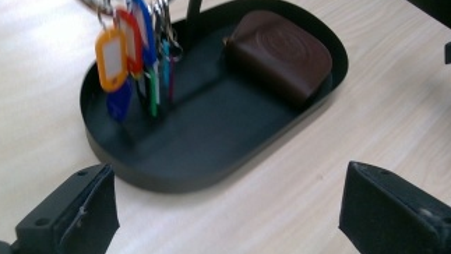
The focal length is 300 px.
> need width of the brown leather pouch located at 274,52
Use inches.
4 in.
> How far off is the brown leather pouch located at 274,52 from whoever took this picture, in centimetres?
30 cm.
